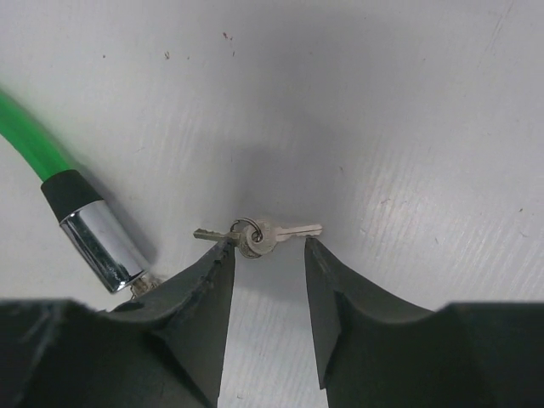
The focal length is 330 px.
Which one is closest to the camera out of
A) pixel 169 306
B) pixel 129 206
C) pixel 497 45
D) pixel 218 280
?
pixel 169 306

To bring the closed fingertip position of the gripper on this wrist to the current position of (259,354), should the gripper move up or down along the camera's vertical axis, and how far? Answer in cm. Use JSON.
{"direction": "down", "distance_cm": 5.7}

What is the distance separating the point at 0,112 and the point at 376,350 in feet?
0.589

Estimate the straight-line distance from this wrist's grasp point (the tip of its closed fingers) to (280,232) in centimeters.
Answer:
0.7

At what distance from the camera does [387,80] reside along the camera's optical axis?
0.134 meters

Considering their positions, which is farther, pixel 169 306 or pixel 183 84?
pixel 183 84

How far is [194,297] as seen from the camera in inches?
3.20

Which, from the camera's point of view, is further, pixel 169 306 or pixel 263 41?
pixel 263 41

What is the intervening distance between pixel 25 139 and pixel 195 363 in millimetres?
136

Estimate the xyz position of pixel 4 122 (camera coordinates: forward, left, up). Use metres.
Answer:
(0.147, 0.120, 0.037)

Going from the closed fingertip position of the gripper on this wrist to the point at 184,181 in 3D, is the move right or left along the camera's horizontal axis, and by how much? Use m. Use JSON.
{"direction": "left", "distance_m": 0.039}

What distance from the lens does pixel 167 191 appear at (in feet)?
0.509

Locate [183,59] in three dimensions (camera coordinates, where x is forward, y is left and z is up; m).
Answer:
(0.142, 0.039, 0.064)

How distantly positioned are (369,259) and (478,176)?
58mm

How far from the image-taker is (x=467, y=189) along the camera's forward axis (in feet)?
0.456

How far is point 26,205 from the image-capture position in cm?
16.5

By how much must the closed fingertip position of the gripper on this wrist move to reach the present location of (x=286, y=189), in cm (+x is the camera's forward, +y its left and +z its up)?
(-0.1, -0.7, 2.5)

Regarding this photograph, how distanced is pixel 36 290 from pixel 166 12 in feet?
0.508

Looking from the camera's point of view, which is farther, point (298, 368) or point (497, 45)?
point (298, 368)

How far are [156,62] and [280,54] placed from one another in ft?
0.179

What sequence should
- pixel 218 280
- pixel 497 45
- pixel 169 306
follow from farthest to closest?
pixel 497 45
pixel 218 280
pixel 169 306

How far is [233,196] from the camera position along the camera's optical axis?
15.2 cm

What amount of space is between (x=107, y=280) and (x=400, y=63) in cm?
15.3

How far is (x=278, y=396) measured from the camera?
17.0 centimetres

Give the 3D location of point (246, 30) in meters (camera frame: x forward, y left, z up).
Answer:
(0.137, 0.011, 0.073)

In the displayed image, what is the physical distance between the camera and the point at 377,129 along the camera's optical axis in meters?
0.139

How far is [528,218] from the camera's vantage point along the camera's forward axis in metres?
0.138
